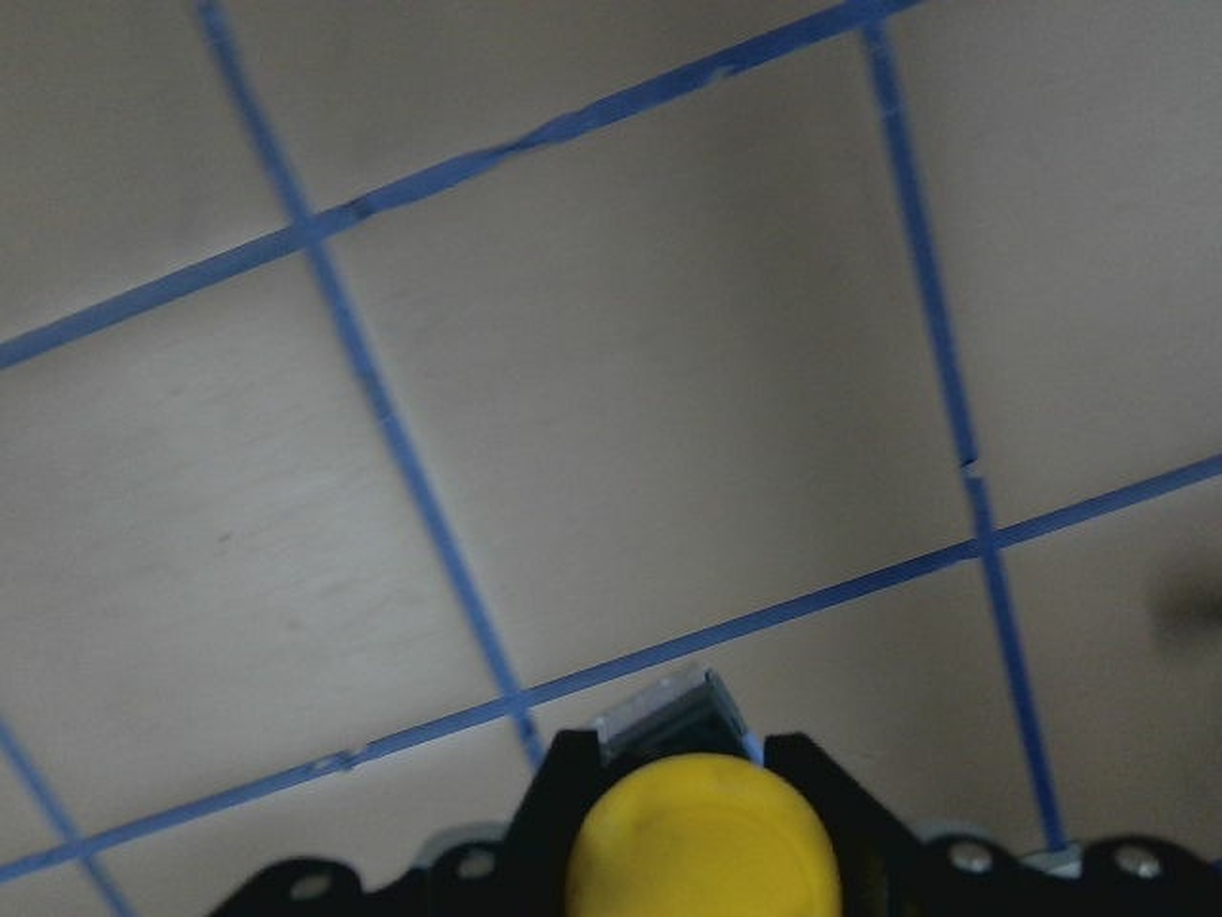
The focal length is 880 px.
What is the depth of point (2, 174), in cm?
35.4
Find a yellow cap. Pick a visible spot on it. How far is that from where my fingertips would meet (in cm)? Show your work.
Where the fingertips would meet: pixel (682, 784), depth: about 16.0 cm
Yellow cap: pixel (707, 835), depth: about 12.2 cm
Ahead = object depth - fingertip depth = 12.2 - 16.0 = -3.8 cm
Right of the fingertips: about 0.1 cm
Down from the fingertips: about -0.7 cm
Straight-line distance = sqrt(ahead^2 + right^2 + down^2) = sqrt((-3.8)^2 + 0.1^2 + (-0.7)^2) = 3.9 cm
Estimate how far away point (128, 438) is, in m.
0.390
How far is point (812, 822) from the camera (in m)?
0.124
